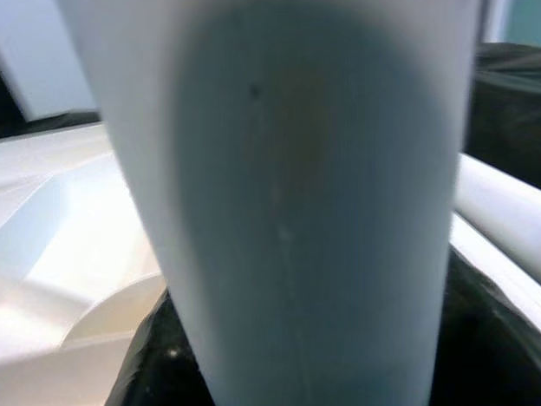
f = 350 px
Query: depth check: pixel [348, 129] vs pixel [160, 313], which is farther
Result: pixel [160, 313]
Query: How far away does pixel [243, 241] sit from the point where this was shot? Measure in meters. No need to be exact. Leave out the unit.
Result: 0.05
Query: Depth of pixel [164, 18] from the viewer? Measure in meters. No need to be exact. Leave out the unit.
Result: 0.04
